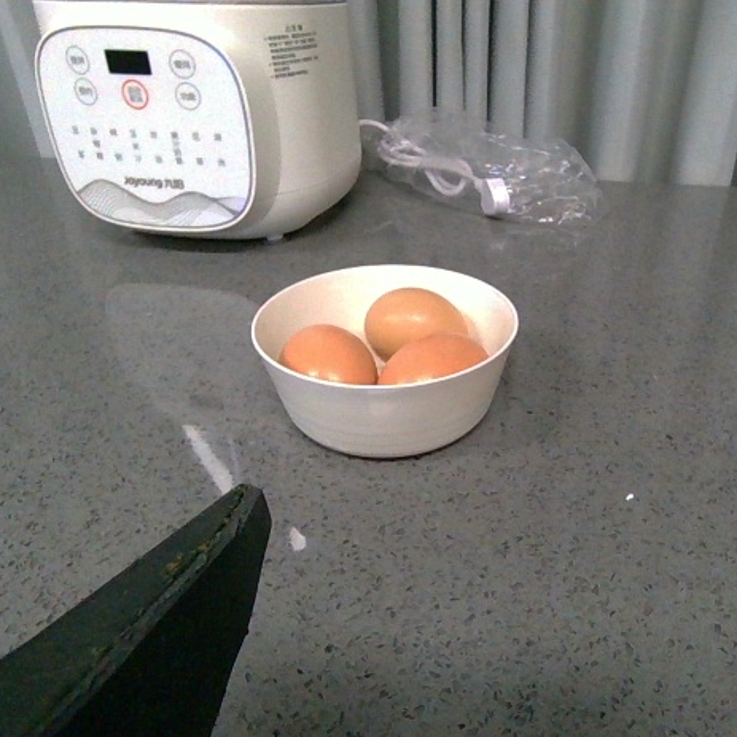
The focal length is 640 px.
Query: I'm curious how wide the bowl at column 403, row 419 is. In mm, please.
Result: The bowl at column 403, row 419: about 98 millimetres.
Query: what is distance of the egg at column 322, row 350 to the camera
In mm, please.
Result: Roughly 268 millimetres from the viewpoint.
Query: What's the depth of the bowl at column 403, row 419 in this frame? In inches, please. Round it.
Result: 10 inches or so.
